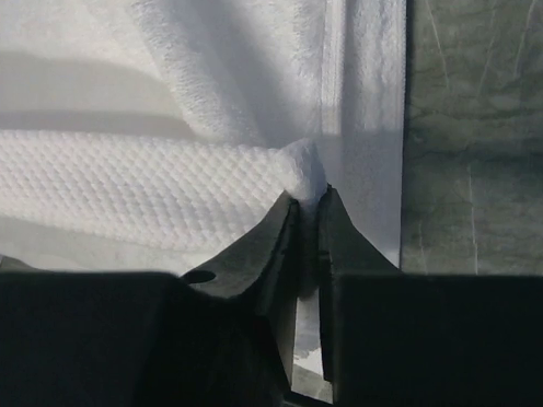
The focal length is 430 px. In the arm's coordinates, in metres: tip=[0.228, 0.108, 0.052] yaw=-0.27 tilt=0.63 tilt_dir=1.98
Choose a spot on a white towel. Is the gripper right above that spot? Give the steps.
White towel: at (171, 35)
Spot straight below the gripper: (350, 157)
Error right in the picture ≈ -0.079 m
Error up in the picture ≈ 0.047 m
Picture right, in the arm's axes = (cos(yaw), sin(yaw)) = (cos(-0.27), sin(-0.27)) = (0.964, -0.267)
Picture up, in the arm's axes = (-sin(yaw), cos(yaw)) = (0.267, 0.964)
Move = error right × picture right + error up × picture up = -0.079 × (0.964, -0.267) + 0.047 × (0.267, 0.964) = (-0.064, 0.066) m
New position = tip + move = (0.228, 0.108) + (-0.064, 0.066) = (0.164, 0.174) m
Length of the move = √((-0.064)² + 0.066²) = 0.092 m
Lined up (within 0.02 m)? 0.092 ≥ 0.02, so no
